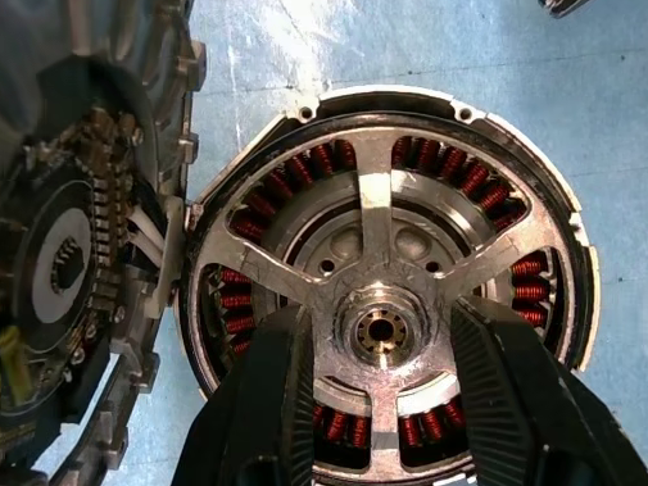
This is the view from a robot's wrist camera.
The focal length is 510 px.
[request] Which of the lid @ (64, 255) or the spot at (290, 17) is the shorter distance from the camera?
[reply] lid @ (64, 255)
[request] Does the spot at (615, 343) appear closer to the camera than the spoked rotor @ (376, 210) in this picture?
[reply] No.
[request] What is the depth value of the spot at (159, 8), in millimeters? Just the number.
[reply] 78
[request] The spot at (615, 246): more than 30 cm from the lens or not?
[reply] No.
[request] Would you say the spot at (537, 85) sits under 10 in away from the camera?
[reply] Yes.
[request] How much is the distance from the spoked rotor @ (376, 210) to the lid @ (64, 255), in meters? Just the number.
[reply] 0.056
